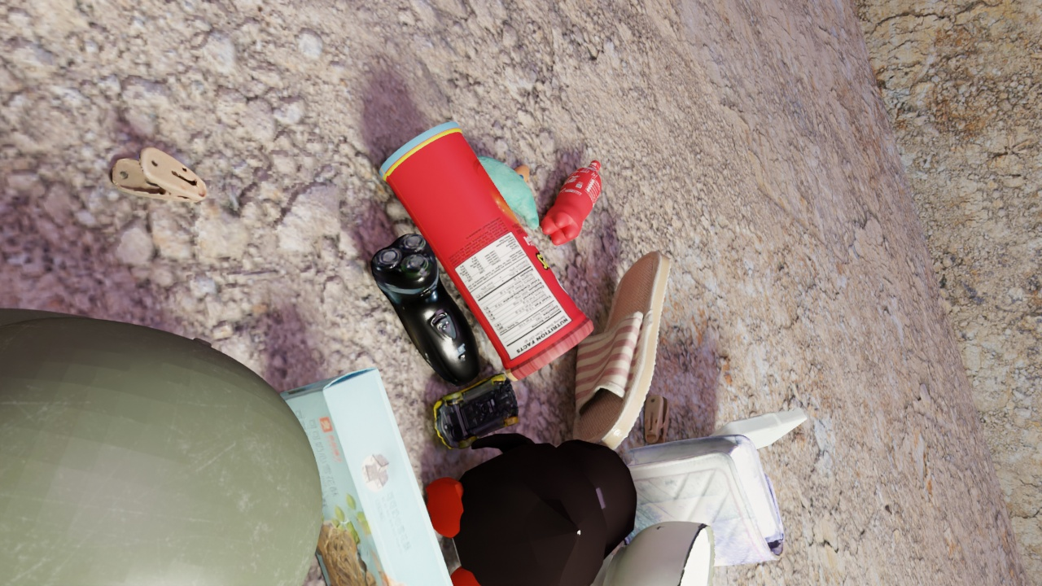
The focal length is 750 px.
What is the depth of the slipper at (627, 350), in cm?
78.6
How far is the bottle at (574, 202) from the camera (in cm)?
84.6
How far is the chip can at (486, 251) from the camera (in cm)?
64.6
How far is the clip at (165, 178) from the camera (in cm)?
49.5
